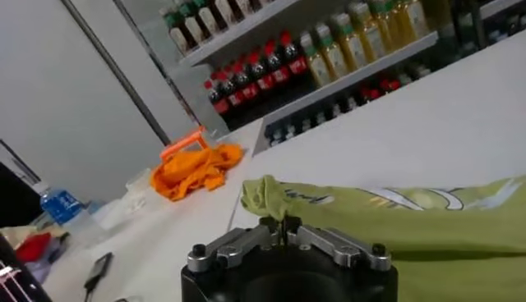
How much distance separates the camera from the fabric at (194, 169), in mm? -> Around 704 mm.
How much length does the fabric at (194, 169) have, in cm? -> That's around 24.9 cm.
